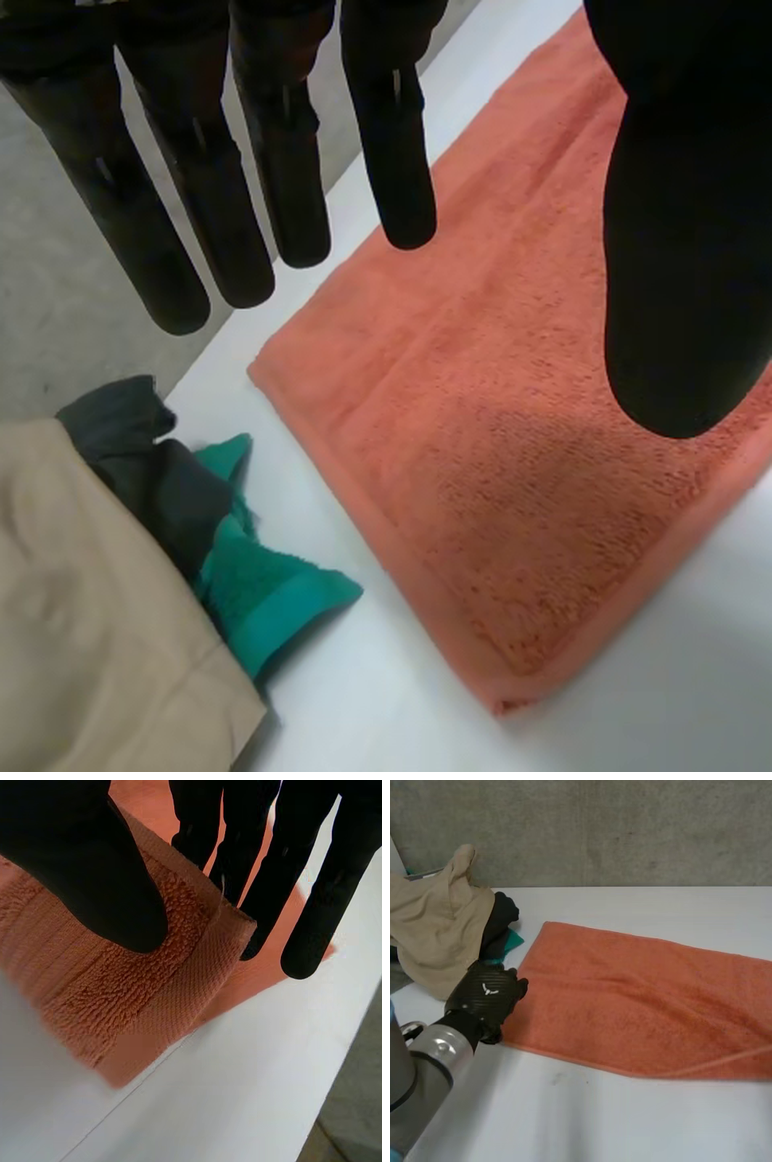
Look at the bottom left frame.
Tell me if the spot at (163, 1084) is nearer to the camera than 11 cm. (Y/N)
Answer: N.
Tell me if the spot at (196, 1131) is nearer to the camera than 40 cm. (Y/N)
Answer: Y.
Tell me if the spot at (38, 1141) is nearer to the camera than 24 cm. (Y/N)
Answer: Y.
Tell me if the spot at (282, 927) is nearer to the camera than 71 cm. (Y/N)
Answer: Y.
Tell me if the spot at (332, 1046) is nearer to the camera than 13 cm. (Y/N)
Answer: N.
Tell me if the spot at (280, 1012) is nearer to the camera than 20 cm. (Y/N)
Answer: N.
